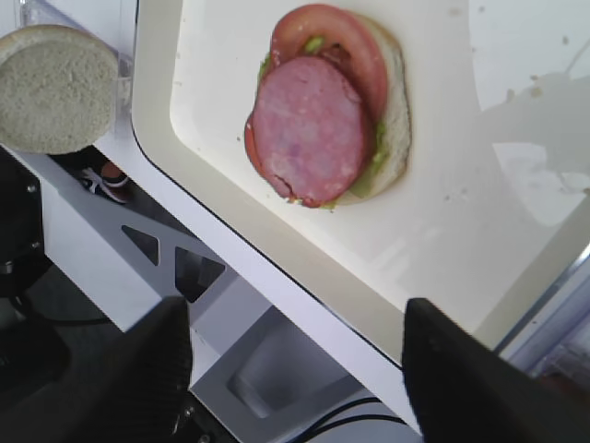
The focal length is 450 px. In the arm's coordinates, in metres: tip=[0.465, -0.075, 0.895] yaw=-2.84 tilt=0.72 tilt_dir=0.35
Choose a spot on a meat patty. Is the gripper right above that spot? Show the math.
Meat patty: pixel (311, 126)
Going straight down, the gripper lands at: (466, 205)
Offset right in the image ≈ -0.057 m
Offset up in the image ≈ 0.033 m
Image right, in the arm's axes = (cos(yaw), sin(yaw)) = (cos(-2.84), sin(-2.84)) = (-0.955, -0.297)
Image up, in the arm's axes = (-sin(yaw), cos(yaw)) = (0.297, -0.955)
Move = offset right × image right + offset up × image up = -0.057 × (-0.955, -0.297) + 0.033 × (0.297, -0.955) = (0.064, -0.015) m
New position = tip + move = (0.465, -0.075) + (0.064, -0.015) = (0.529, -0.090) m
Length of the move = √(0.064² + (-0.015)²) = 0.066 m
Lined up (within 0.02 m)? 0.066 ≥ 0.02, so no
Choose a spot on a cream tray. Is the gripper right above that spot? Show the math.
Cream tray: pixel (442, 222)
Going straight down, the gripper lands at: (466, 205)
Offset right in the image ≈ -0.010 m
Offset up in the image ≈ -0.012 m
Image right, in the arm's axes = (cos(yaw), sin(yaw)) = (cos(-2.84), sin(-2.84)) = (-0.955, -0.297)
Image up, in the arm's axes = (-sin(yaw), cos(yaw)) = (0.297, -0.955)
Move = offset right × image right + offset up × image up = -0.010 × (-0.955, -0.297) + (-0.012) × (0.297, -0.955) = (0.006, 0.014) m
New position = tip + move = (0.465, -0.075) + (0.006, 0.014) = (0.471, -0.061) m
Length of the move = √(0.006² + 0.014²) = 0.015 m
Lined up (within 0.02 m)? 0.015 < 0.02, so yes
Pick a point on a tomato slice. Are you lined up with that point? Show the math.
Tomato slice: pixel (322, 28)
Going straight down, the gripper lands at: (466, 205)
Offset right in the image ≈ -0.061 m
Offset up in the image ≈ 0.071 m
Image right, in the arm's axes = (cos(yaw), sin(yaw)) = (cos(-2.84), sin(-2.84)) = (-0.955, -0.297)
Image up, in the arm's axes = (-sin(yaw), cos(yaw)) = (0.297, -0.955)
Move = offset right × image right + offset up × image up = -0.061 × (-0.955, -0.297) + 0.071 × (0.297, -0.955) = (0.079, -0.050) m
New position = tip + move = (0.465, -0.075) + (0.079, -0.050) = (0.544, -0.125) m
Length of the move = √(0.079² + (-0.050)²) = 0.093 m
Lined up (within 0.02 m)? 0.093 ≥ 0.02, so no
